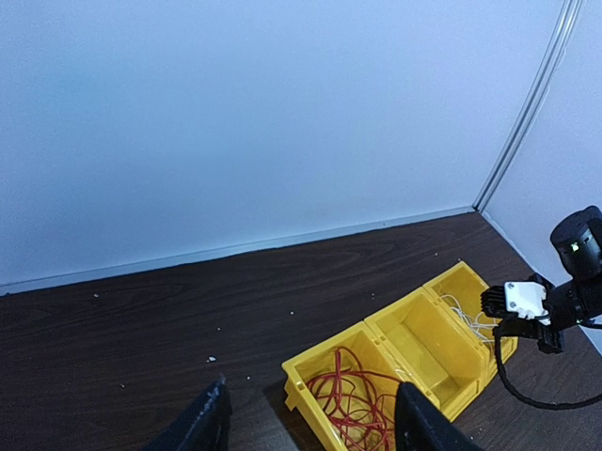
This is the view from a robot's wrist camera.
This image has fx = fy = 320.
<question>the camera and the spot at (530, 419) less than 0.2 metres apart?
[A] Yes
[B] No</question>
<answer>B</answer>
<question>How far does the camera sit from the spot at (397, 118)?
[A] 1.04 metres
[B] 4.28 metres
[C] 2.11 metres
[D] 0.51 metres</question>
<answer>D</answer>
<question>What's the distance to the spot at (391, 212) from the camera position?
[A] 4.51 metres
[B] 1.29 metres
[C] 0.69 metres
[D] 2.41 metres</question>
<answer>C</answer>
